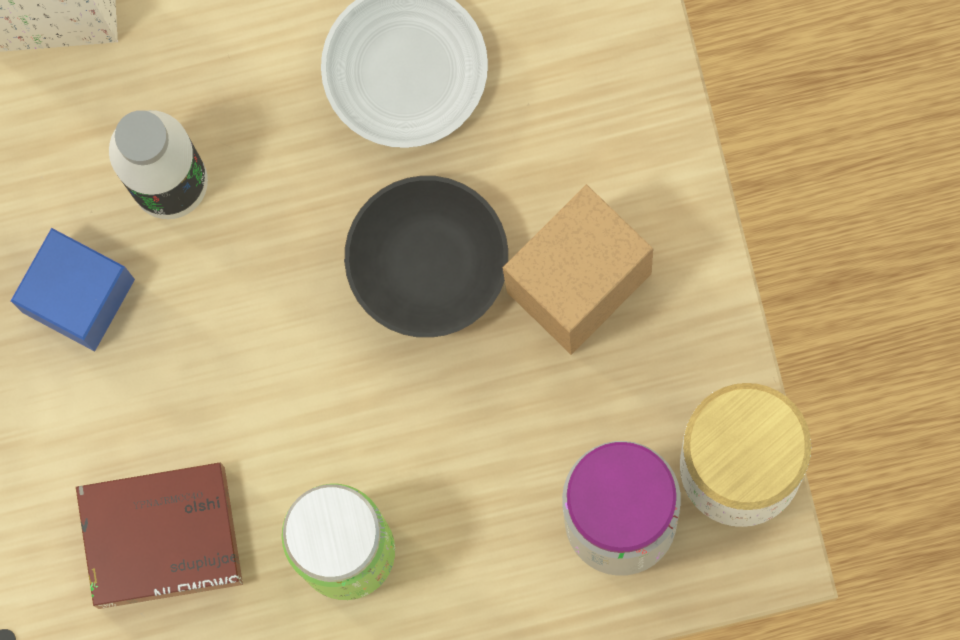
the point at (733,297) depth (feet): 7
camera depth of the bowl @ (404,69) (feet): 7
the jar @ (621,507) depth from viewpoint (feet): 7
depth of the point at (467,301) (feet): 7
